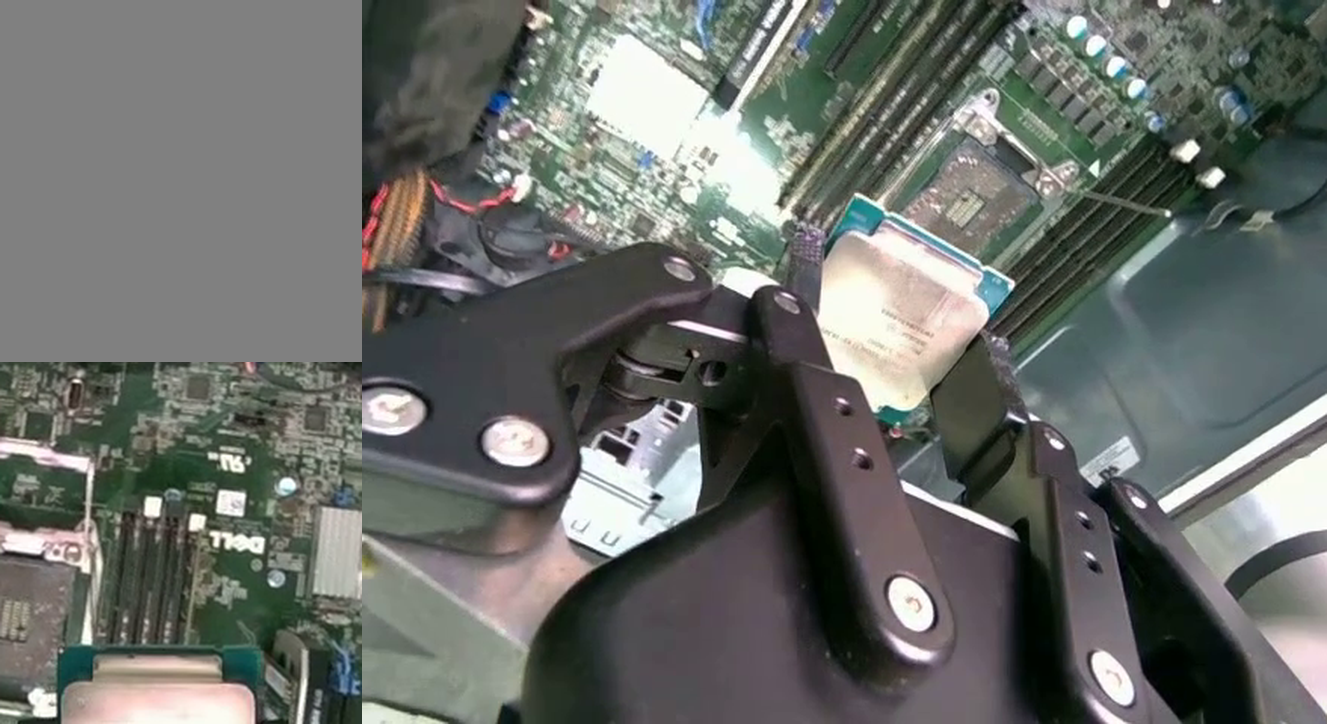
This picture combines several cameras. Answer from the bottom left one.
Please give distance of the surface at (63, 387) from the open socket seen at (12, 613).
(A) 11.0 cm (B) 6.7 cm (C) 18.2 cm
A
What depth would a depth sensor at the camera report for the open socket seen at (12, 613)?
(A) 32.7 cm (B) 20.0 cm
A
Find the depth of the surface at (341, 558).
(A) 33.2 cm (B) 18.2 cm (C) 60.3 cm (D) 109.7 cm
A
